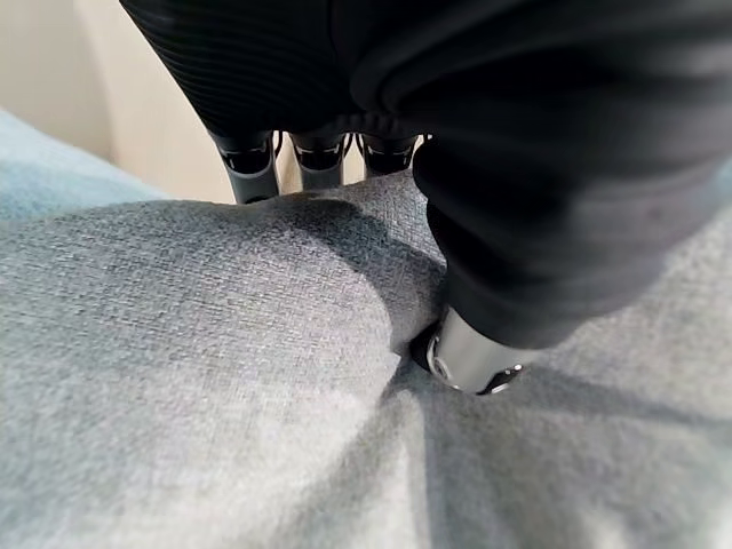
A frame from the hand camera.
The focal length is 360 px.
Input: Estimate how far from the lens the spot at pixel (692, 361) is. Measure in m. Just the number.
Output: 0.100
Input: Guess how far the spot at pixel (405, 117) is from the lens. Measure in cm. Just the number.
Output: 6.7
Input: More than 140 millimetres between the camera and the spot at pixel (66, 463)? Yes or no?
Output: No.
